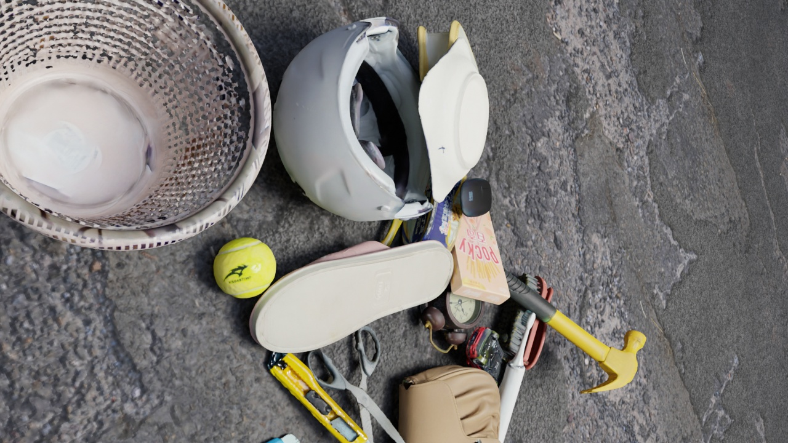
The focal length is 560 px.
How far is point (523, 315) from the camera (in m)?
0.843
